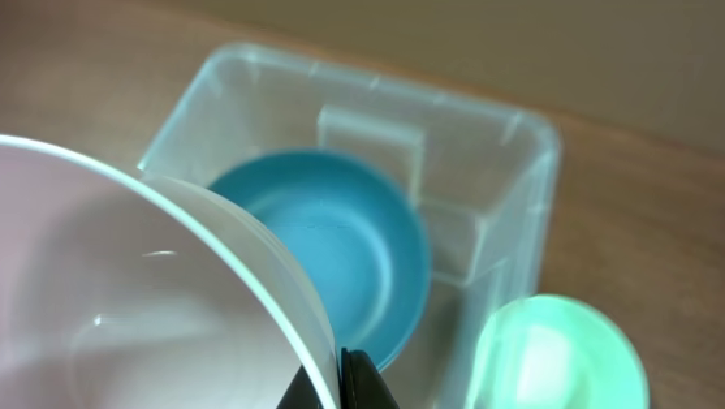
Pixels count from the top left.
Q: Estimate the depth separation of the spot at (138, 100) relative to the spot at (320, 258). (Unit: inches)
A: approx. 5.1 inches
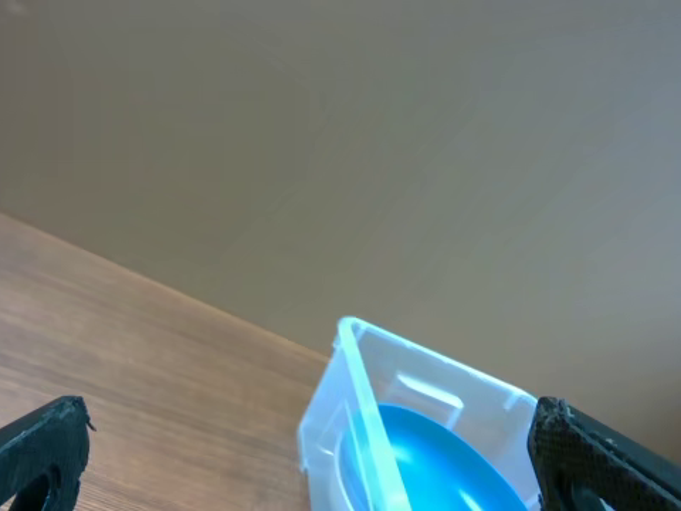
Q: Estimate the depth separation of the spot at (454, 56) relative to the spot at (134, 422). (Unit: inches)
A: approx. 6.3 inches
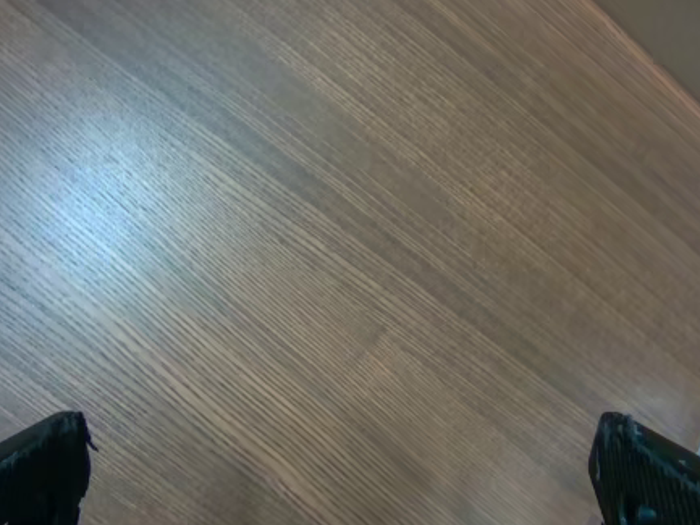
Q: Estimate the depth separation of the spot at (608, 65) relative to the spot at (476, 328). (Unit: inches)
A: approx. 2.2 inches
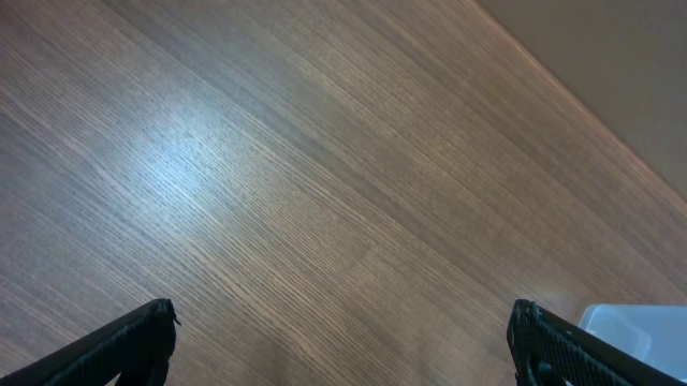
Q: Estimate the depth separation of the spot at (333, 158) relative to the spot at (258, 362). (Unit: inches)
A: approx. 1.7 inches
